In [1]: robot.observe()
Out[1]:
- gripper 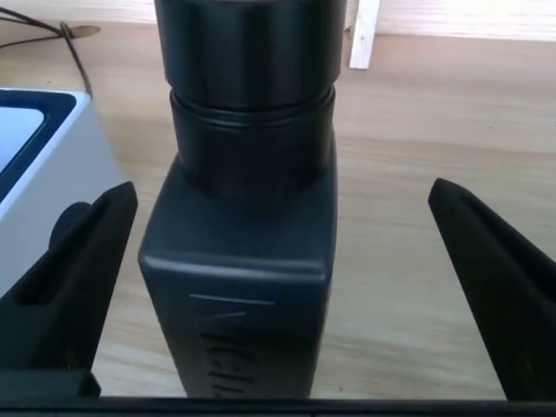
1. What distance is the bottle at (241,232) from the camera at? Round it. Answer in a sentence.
I'd estimate 6 centimeters.
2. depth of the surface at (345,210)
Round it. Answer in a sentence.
It's about 23 centimeters away.
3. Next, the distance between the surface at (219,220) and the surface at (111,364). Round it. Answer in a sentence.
My estimate is 13 centimeters.
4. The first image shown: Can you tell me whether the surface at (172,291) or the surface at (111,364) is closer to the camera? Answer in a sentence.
Pretty sure it's the surface at (172,291).
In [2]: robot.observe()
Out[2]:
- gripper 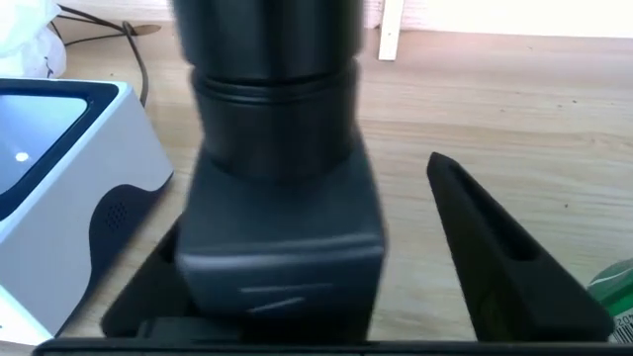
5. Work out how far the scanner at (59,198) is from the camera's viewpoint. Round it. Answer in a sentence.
It's roughly 13 centimeters from the lens.
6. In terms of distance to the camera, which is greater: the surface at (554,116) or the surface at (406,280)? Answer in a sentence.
The surface at (554,116), it's more distant.
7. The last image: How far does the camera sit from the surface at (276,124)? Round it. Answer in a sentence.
I'd say 5 centimeters.
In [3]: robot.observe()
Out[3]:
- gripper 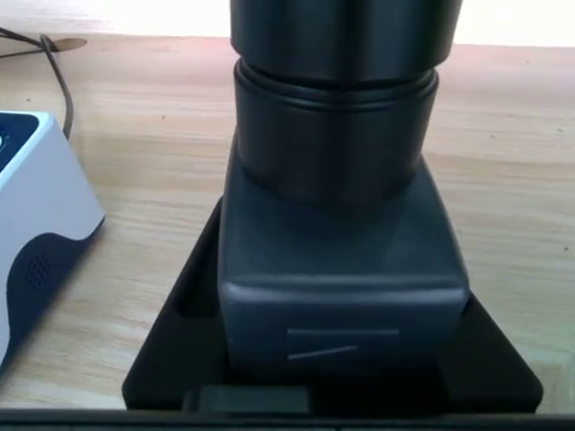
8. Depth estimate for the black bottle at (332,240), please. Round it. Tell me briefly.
Around 7 centimeters.
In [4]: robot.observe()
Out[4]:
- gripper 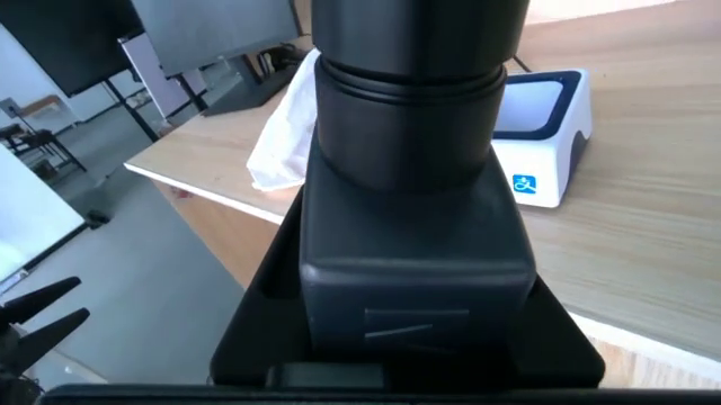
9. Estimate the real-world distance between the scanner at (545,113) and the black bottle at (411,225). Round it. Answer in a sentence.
The distance is about 29 centimeters.
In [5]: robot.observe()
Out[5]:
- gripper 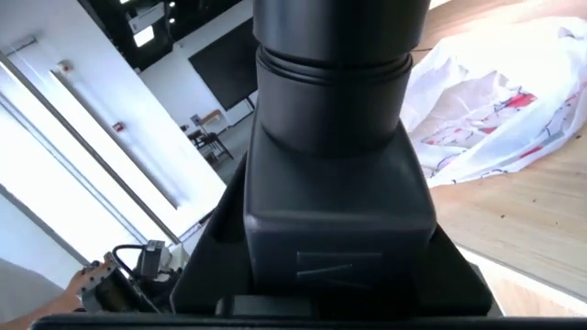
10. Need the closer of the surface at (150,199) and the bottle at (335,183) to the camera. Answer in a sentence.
The bottle at (335,183) is closer to the camera.
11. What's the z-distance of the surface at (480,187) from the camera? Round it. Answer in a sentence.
That's 38 centimeters.
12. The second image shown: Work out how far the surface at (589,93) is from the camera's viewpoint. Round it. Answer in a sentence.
I'd say 28 centimeters.
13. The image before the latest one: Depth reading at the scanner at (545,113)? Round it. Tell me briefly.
Somewhere near 30 centimeters.
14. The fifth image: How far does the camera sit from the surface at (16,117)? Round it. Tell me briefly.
282 centimeters from the camera.
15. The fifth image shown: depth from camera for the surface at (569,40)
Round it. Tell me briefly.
Somewhere near 41 centimeters.
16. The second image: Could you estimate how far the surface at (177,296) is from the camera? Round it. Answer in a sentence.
The surface at (177,296) sits about 7 centimeters away.
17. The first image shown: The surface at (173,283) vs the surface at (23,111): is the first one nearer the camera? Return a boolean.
True
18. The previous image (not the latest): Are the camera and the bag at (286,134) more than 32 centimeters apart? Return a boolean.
True
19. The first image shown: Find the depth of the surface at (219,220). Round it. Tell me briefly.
About 7 centimeters.
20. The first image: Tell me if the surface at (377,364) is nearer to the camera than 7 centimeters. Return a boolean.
False
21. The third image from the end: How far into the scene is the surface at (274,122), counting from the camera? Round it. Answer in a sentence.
The surface at (274,122) sits about 6 centimeters away.
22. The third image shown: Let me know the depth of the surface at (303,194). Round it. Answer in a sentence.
It's about 7 centimeters away.
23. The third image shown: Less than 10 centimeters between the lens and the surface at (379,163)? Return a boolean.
True
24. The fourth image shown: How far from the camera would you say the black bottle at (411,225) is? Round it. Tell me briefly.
Somewhere near 6 centimeters.
